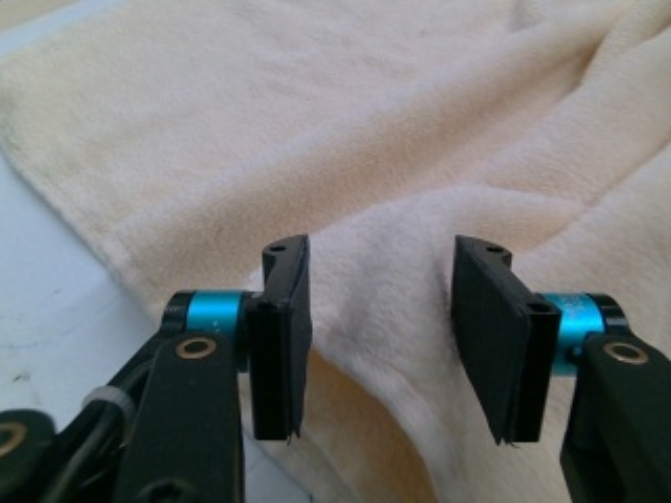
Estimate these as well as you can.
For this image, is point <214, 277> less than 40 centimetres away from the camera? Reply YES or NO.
YES
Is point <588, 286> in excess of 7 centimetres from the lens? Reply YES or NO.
YES
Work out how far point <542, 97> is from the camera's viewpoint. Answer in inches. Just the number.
8.7
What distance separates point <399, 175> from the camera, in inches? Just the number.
7.6
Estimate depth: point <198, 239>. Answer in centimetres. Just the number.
15.7
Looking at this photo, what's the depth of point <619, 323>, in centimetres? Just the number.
7.8
